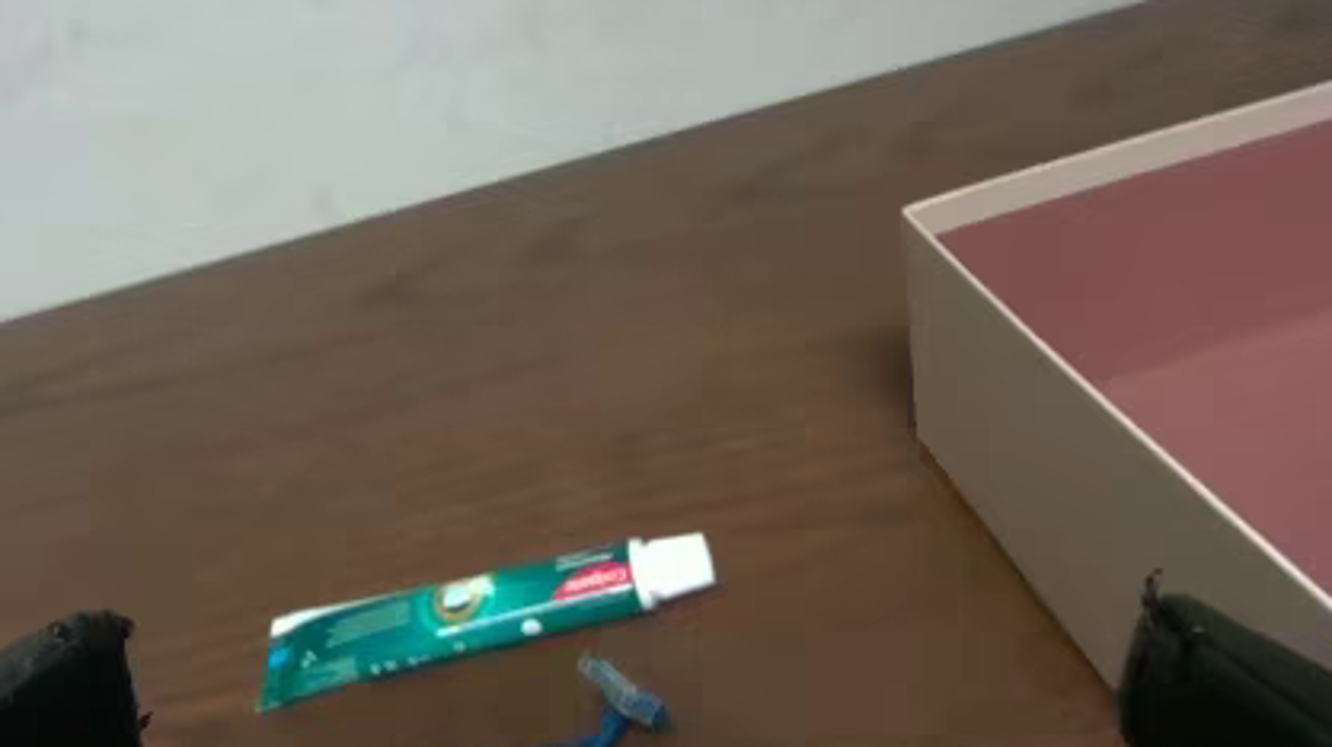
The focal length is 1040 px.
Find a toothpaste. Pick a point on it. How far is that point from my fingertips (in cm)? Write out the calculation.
Where the fingertips would meet: at (598, 655), depth ≈ 9.5 cm
Toothpaste: at (340, 643), depth ≈ 32.4 cm
Ahead = object depth - fingertip depth = 32.4 - 9.5 = 22.9 cm
Right of the fingertips ≈ -8.3 cm
Down from the fingertips ≈ 7.7 cm
Total distance = √(ahead² + right² + down²) = √(22.9² + (-8.3)² + 7.7²) = 25.5 cm
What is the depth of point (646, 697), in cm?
28.5
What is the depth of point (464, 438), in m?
0.41
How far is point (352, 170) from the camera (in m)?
0.60
